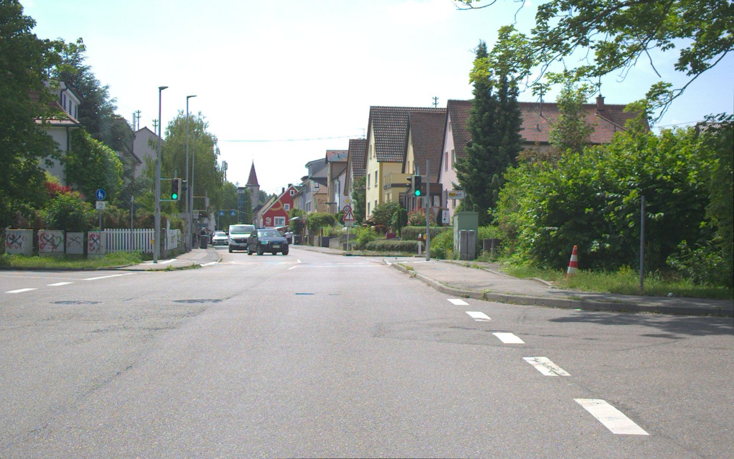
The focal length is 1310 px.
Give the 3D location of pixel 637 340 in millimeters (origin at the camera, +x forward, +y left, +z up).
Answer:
(16140, -3367, -1412)

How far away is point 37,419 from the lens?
9.42 meters

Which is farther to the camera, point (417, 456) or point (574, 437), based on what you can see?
point (574, 437)

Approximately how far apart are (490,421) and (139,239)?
52.7m

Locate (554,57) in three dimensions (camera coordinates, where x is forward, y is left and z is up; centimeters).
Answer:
(2462, -356, 312)

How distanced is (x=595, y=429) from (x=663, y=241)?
19.6 m

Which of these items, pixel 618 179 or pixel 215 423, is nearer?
pixel 215 423

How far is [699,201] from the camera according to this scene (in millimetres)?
28067

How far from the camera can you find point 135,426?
9.10 metres

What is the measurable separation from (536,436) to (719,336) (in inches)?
324

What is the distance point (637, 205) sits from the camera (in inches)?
1113

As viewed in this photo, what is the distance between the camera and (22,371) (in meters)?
12.2

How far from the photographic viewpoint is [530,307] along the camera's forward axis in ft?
70.4

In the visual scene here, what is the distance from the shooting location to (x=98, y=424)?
916 centimetres

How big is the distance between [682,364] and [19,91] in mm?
31932

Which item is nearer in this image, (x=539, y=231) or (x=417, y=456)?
(x=417, y=456)

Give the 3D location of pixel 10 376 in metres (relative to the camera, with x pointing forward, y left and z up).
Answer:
(11.81, 3.19, -1.36)

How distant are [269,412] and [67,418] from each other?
149cm

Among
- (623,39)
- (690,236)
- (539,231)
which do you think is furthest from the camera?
(539,231)

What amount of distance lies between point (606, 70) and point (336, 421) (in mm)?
16282

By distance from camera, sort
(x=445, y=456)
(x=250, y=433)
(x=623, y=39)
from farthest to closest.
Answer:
(x=623, y=39)
(x=250, y=433)
(x=445, y=456)

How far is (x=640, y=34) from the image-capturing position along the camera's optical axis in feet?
81.9

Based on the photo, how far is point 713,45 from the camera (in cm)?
2412
